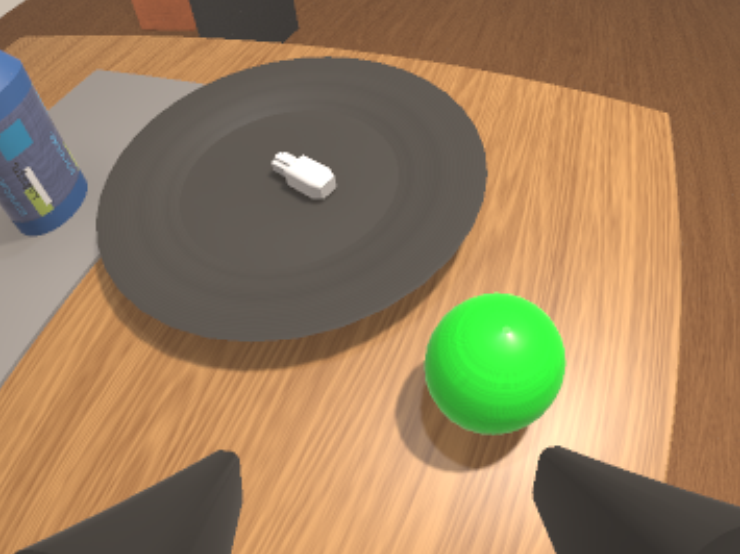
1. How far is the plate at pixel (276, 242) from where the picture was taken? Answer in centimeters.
Looks like 26.6 centimeters.
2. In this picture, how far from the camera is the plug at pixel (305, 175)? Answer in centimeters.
Depth: 27.4 centimeters.
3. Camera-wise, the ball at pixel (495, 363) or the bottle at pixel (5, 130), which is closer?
The ball is the nearer one.
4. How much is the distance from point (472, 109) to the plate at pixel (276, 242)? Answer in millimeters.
The distance is about 172 millimeters.
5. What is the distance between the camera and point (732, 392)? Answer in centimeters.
107.5 centimeters.
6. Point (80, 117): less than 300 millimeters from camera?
no
